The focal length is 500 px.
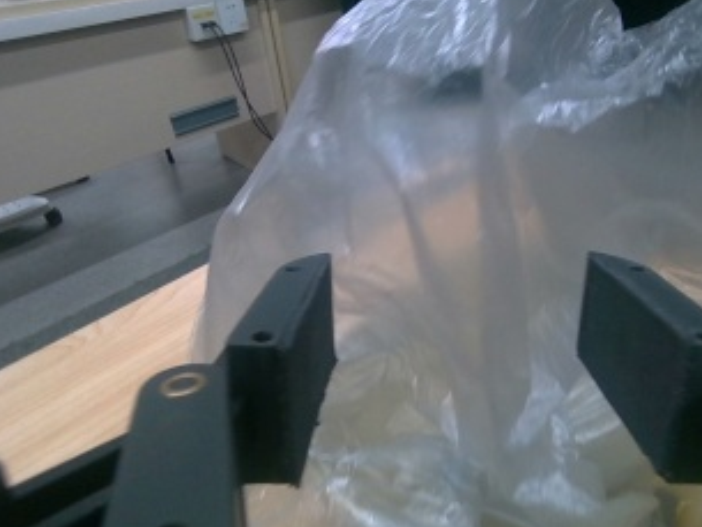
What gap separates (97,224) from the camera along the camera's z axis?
1.805m

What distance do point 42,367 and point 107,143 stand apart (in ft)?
3.689

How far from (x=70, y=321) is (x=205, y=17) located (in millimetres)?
888

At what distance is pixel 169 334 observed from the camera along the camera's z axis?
44.7cm

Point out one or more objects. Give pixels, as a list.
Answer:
- film (516, 217)

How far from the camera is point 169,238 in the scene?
5.535 ft

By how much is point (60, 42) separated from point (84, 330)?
104.9 cm

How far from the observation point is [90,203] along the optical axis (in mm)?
1930

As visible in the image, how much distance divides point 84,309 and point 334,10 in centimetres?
117.6

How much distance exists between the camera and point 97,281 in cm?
153.6

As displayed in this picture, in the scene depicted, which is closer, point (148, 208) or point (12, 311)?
point (12, 311)

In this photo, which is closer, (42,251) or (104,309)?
(104,309)

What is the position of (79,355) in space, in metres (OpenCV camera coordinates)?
(-0.222, 0.076, 0.439)

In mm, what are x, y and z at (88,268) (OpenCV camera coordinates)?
(-782, 13, 1599)

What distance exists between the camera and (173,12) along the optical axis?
1.349 m

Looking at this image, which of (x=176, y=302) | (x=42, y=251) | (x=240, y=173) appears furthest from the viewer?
(x=240, y=173)

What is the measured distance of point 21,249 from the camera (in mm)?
1724

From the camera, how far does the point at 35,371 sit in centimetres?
42.9
